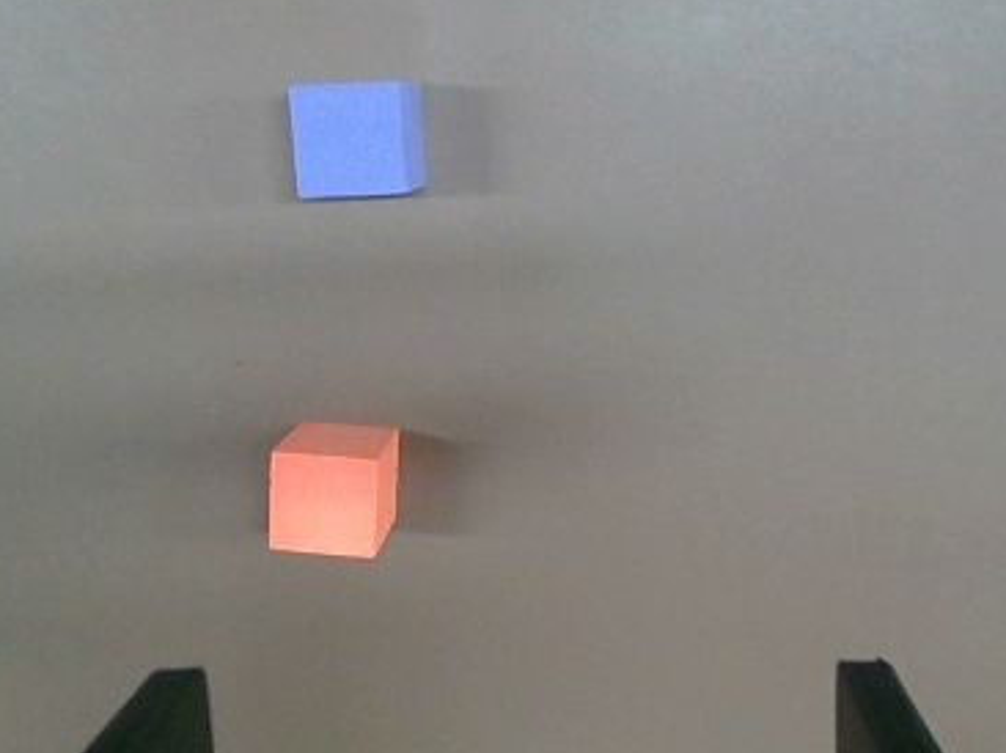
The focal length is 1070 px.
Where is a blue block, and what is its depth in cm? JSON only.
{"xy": [358, 133], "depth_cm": 56.6}
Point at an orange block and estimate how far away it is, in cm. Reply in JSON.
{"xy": [333, 471], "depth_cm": 60.4}
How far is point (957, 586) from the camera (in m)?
0.67
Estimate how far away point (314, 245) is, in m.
0.64
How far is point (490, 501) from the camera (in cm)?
66.7
